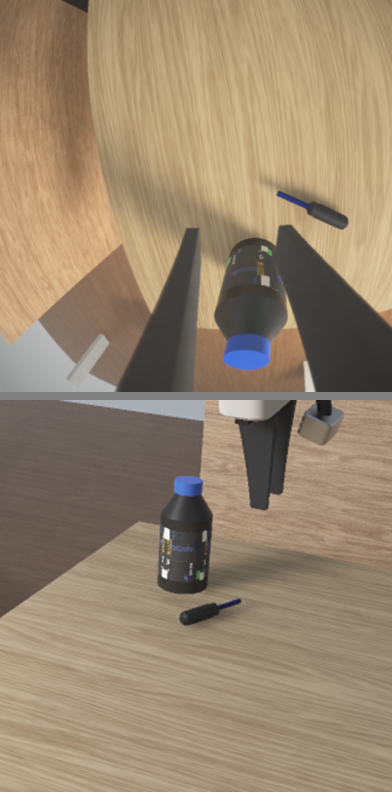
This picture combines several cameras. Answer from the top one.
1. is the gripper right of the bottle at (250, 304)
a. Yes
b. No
b.
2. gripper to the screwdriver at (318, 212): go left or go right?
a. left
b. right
b.
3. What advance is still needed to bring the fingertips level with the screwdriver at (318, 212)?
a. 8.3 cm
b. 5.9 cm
a.
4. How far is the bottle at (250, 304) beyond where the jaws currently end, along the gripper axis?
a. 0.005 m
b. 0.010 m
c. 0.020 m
c.
